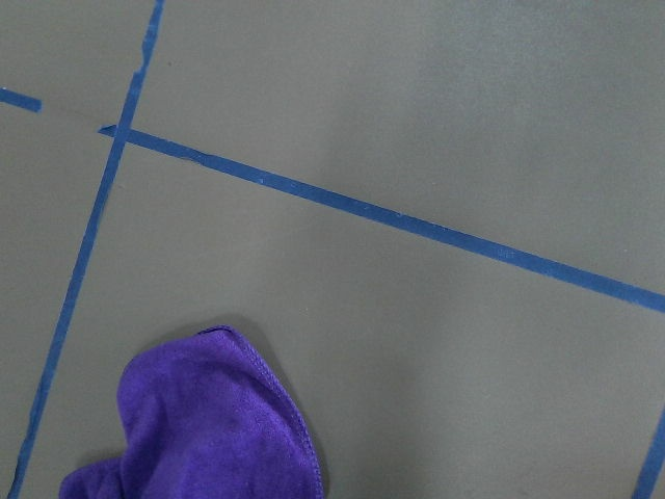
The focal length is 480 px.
### Compute the depth of the point at (x=141, y=357) in camera coordinates.
32.9 centimetres

### does the point at (x=94, y=216) exceed 58 centimetres in distance from the camera
no

### Tell me the distance from the camera to the point at (x=469, y=306).
30.5 centimetres

### How far away does the point at (x=67, y=199) sit from the point where this was shot?
35.6 centimetres

### Compute the norm of the vector from the point at (x=141, y=357) to the point at (x=469, y=306).
22.2 centimetres

### In the actual world, the point at (x=26, y=57) is how far from the point at (x=319, y=347)?
30.9 centimetres

